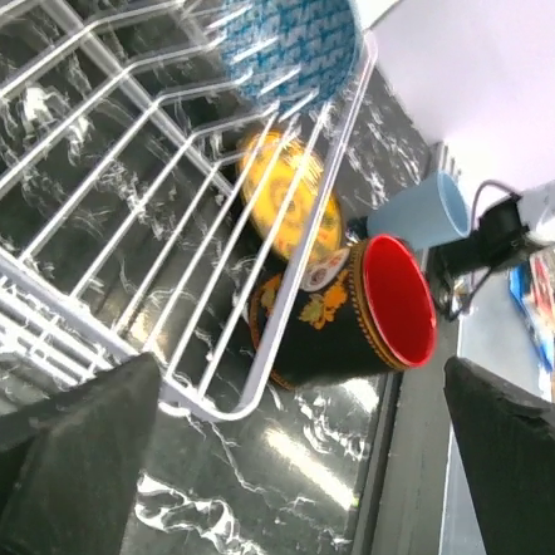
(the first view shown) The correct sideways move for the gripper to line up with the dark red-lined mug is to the right.
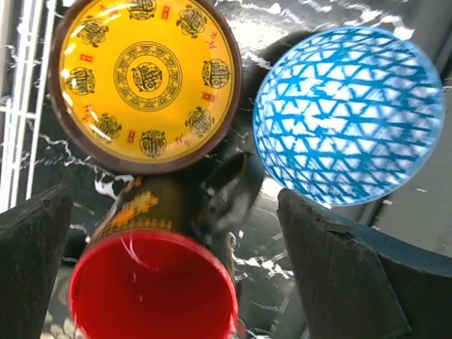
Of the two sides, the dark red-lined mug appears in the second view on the left.
